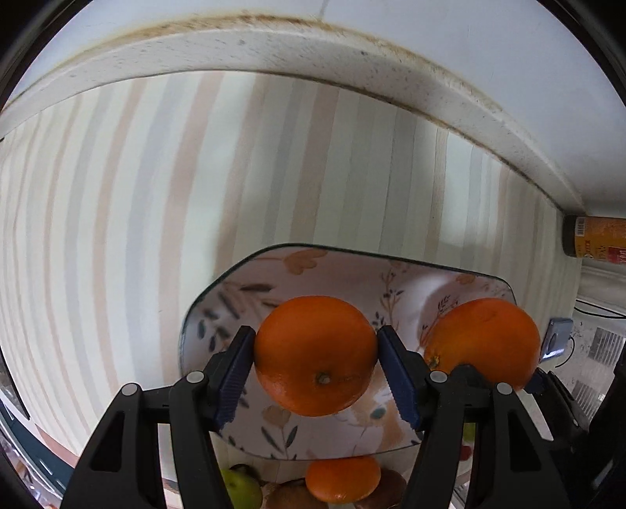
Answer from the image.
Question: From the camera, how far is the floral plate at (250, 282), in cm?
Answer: 13.6cm

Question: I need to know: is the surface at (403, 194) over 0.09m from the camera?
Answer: yes

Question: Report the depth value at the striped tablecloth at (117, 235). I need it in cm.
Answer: 13.8cm

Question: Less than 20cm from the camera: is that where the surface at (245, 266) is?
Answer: yes

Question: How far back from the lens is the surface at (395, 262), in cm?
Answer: 14.9cm

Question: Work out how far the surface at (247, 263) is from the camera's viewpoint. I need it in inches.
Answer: 5.4in

